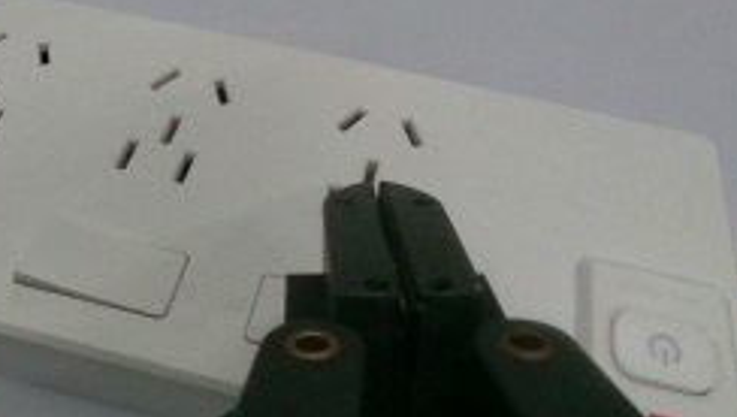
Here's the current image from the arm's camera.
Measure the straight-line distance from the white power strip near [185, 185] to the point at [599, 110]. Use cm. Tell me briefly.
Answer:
The white power strip near [185, 185] and the point at [599, 110] are 12.5cm apart.
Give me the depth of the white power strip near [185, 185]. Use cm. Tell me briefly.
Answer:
Seen from the camera, the white power strip near [185, 185] lies at a depth of 13.1cm.
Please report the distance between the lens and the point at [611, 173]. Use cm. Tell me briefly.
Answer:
From the lens, the point at [611, 173] is about 14.8cm away.
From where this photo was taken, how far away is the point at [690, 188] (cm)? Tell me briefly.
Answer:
The depth of the point at [690, 188] is 14.9cm.
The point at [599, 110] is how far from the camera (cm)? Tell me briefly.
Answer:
From where the picture was taken, the point at [599, 110] is about 19.6cm away.
